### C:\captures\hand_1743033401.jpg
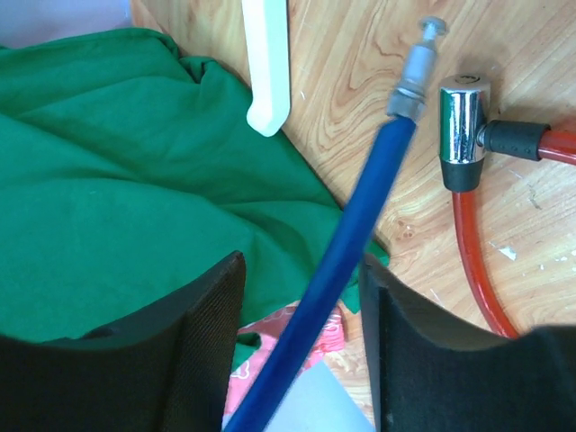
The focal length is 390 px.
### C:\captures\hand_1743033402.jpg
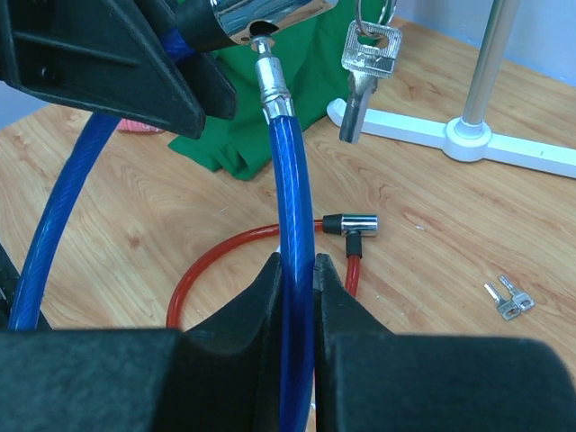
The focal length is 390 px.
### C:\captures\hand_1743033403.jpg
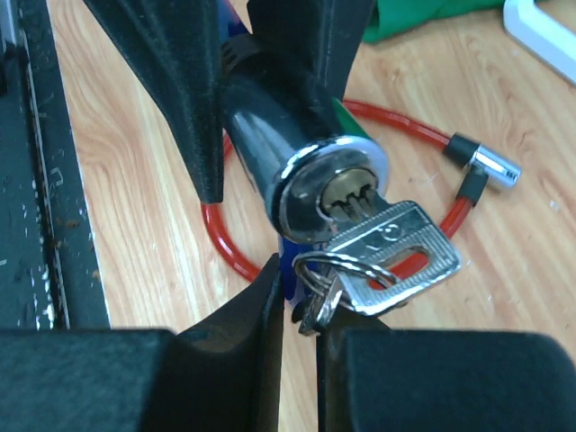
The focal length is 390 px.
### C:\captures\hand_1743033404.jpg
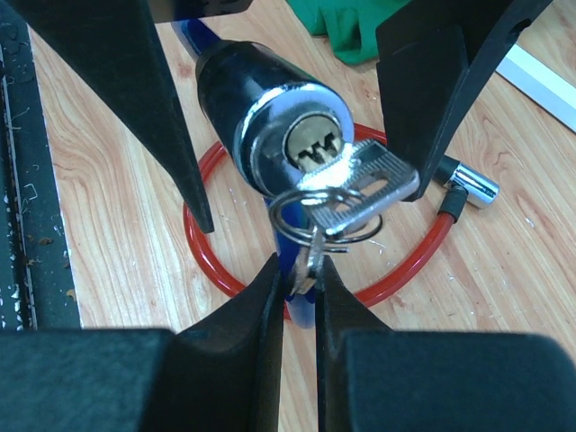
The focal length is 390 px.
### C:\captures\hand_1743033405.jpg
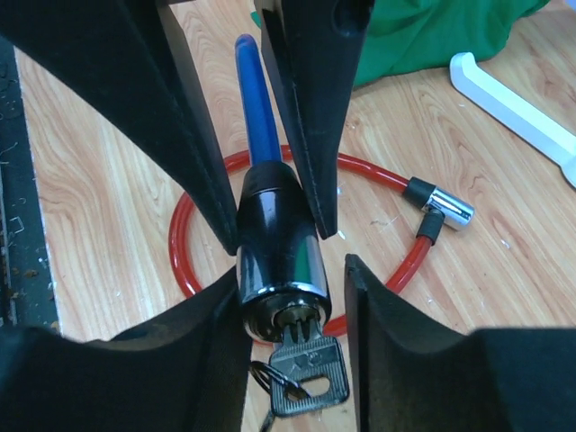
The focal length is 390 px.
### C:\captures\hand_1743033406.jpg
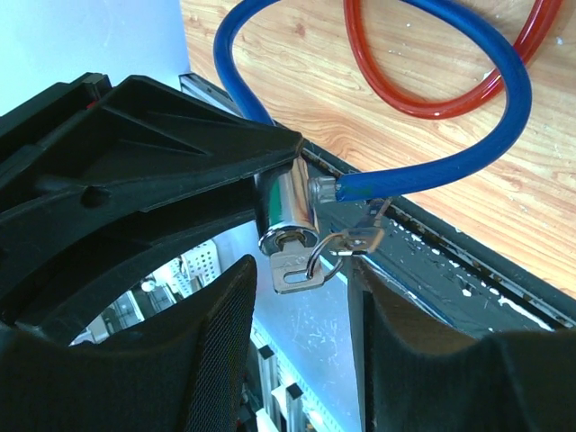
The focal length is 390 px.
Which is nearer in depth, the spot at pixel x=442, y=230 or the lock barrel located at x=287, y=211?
The nearer one is the lock barrel located at x=287, y=211.
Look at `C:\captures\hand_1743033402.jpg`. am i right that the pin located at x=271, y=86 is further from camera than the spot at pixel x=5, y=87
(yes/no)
no
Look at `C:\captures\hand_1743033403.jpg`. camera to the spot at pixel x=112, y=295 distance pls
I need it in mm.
It's about 270 millimetres away.
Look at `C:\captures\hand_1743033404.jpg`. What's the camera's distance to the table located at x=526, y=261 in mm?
Somewhere near 304 millimetres.
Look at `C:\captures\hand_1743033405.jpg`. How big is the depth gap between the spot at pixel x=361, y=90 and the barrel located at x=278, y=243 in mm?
I'd say 296 millimetres.
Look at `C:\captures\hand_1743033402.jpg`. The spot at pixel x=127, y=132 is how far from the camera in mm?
588 millimetres or so.
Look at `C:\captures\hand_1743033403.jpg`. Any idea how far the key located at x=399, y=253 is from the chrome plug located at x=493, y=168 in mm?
Roughly 274 millimetres in a straight line.
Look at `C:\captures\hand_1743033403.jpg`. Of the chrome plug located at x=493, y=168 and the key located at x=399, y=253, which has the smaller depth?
I'd say the key.
